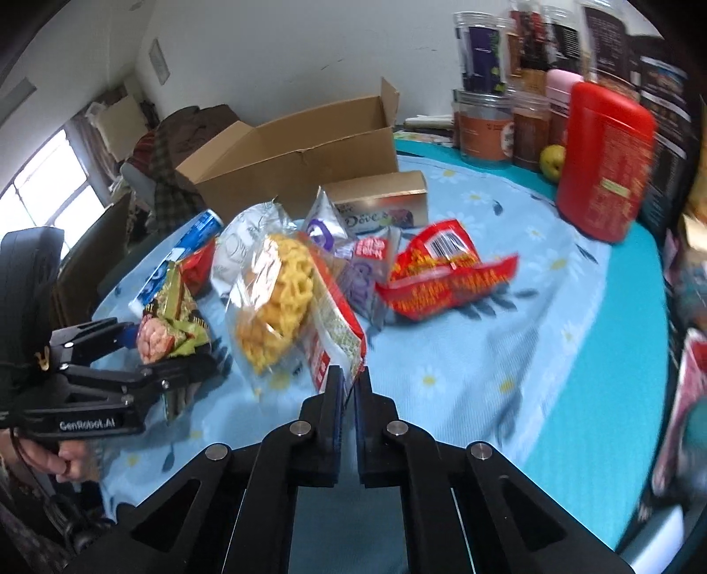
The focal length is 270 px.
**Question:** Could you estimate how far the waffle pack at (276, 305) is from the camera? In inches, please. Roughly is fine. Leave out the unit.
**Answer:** 6

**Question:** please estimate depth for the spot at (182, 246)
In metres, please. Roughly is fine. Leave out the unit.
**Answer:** 0.25

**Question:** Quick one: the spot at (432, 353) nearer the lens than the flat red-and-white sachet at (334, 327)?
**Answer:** Nope

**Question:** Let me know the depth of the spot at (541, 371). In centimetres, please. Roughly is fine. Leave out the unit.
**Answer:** 12

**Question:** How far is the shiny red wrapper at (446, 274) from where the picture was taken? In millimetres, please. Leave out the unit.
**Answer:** 148

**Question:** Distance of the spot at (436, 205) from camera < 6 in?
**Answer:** Nope

